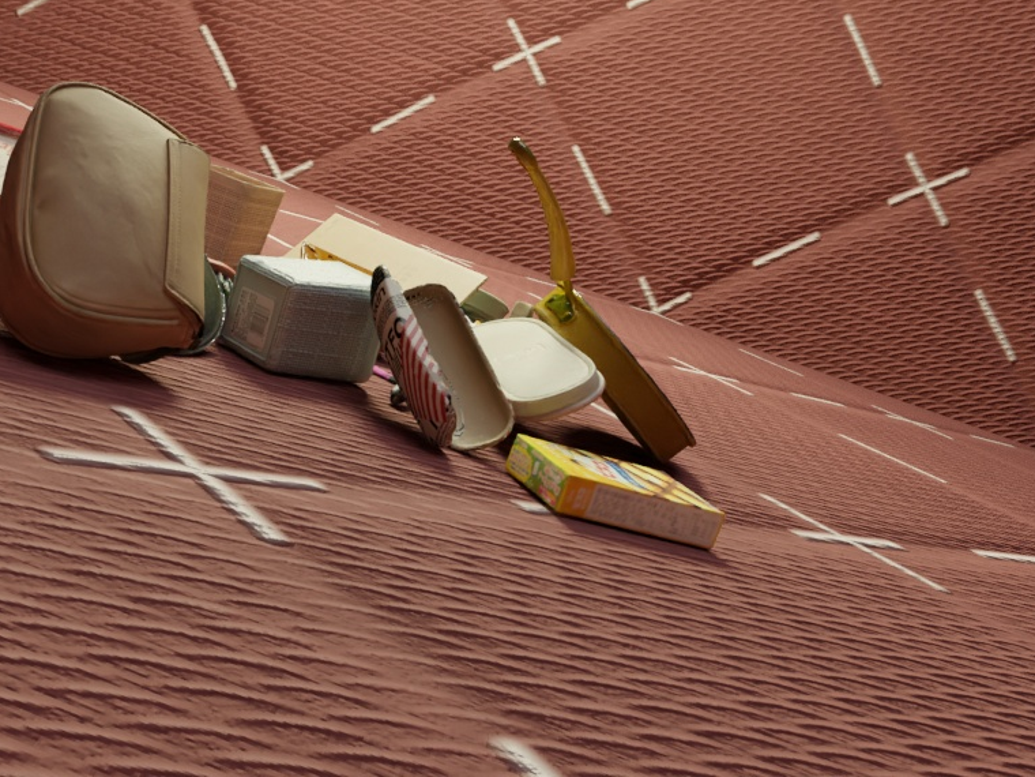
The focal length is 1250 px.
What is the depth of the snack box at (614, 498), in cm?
92.5
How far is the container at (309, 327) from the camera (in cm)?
104.5
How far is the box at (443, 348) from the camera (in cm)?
97.9
